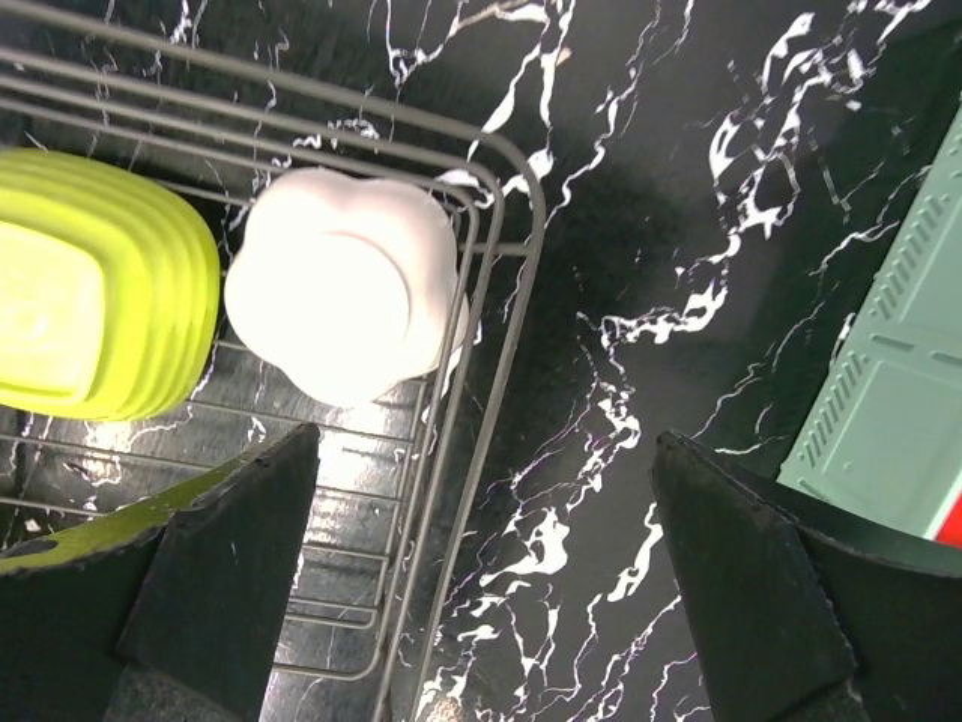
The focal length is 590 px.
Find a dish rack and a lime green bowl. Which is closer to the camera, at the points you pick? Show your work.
Dish rack: at (136, 81), depth ≈ 22.3 cm
Lime green bowl: at (108, 266), depth ≈ 19.5 cm
Comparison: 19.5 < 22.3
Answer: lime green bowl
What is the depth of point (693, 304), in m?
0.289
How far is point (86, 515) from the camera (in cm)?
29.0
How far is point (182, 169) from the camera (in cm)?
25.3
